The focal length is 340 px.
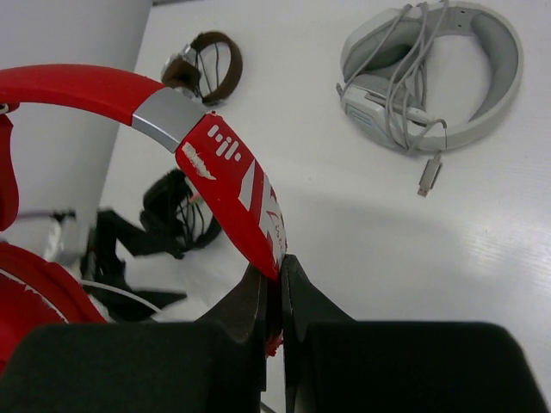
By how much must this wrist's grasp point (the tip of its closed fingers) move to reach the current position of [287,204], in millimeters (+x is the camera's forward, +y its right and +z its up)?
(410, 13, 32)

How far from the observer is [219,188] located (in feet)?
0.313

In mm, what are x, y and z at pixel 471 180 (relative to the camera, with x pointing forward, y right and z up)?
(414, 233, 38)

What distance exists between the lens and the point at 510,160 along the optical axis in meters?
0.393

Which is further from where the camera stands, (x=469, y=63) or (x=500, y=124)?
(x=469, y=63)

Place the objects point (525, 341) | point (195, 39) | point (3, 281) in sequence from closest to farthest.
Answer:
1. point (3, 281)
2. point (525, 341)
3. point (195, 39)

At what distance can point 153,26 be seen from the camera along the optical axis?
0.845 meters

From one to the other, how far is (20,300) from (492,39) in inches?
19.45

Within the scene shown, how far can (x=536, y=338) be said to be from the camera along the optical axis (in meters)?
0.361

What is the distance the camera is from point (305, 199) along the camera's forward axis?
1.777 feet

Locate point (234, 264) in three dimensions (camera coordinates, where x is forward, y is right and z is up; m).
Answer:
(0.606, -0.084, -0.096)

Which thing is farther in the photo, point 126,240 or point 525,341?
point 126,240

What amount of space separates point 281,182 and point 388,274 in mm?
227

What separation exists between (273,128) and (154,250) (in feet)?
0.931

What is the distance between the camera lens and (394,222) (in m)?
0.459

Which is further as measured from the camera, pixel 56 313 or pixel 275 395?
pixel 56 313

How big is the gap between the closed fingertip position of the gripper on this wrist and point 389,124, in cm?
30.6

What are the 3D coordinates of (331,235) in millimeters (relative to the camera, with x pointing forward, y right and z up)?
(508, 75, -37)

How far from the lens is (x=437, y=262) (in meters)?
0.424

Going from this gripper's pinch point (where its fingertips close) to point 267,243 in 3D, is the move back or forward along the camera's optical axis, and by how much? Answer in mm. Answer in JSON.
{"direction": "back", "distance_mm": 42}

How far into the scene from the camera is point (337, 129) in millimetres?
525

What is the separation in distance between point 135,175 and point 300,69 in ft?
1.542

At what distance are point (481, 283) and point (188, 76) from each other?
626mm

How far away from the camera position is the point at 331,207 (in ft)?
1.689

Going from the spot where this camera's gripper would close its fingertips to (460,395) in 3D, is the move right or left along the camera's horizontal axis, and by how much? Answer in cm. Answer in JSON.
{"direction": "right", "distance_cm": 1.9}

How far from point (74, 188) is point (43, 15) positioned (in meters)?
0.423

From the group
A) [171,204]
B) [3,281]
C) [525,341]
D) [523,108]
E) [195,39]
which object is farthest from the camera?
[195,39]
